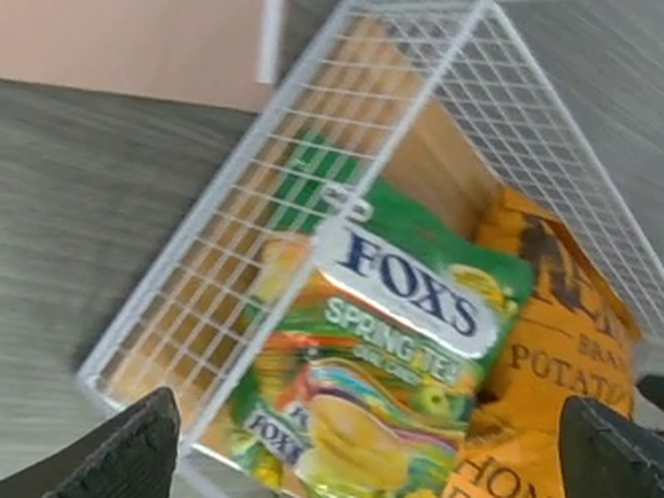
Comparing the spot at pixel x=592, y=361 with the green-yellow bag at x=372, y=359, the nearer to the camera is the green-yellow bag at x=372, y=359.
The spot at pixel x=537, y=347 appears at a camera distance of thirty-eight centimetres.
The spot at pixel x=406, y=1 lies at roughly thirty-four centimetres from the camera.
Of the spot at pixel x=277, y=188 and the spot at pixel x=531, y=408, the shallower in depth is the spot at pixel x=277, y=188.
